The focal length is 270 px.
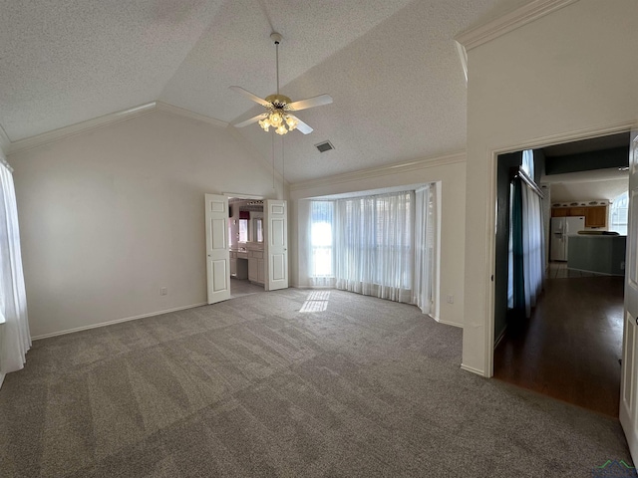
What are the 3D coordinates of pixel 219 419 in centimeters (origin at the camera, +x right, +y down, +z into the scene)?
(-74, 134, 198)

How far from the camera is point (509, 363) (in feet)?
8.98

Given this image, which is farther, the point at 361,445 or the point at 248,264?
the point at 248,264

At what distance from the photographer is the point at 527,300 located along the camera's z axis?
13.7ft

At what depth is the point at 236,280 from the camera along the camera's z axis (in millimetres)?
7211

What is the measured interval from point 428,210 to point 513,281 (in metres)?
1.58

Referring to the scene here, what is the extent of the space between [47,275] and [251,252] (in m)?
3.81

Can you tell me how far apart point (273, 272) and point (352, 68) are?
13.9 ft

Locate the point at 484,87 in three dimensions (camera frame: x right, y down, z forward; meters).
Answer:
(1.48, -1.35, 2.37)

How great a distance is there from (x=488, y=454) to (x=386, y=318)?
2516 mm

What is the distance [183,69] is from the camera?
10.8 feet

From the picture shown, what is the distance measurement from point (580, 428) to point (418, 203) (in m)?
3.40

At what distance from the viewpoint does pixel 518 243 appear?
12.4 ft

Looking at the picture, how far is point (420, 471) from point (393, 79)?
11.6 feet

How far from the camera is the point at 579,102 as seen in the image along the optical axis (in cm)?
196

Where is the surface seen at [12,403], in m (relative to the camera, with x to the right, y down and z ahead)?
(-2.53, 1.36, 2.20)

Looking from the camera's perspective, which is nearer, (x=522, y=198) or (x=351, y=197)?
(x=522, y=198)

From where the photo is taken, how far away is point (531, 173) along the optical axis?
4641mm

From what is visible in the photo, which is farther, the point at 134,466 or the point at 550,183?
the point at 550,183

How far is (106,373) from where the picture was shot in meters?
2.63

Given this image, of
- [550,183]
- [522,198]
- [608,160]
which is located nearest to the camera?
[522,198]

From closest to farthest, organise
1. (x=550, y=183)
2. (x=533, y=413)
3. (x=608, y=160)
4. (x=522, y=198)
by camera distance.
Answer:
(x=533, y=413), (x=522, y=198), (x=608, y=160), (x=550, y=183)

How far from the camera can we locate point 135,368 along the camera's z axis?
2715 millimetres
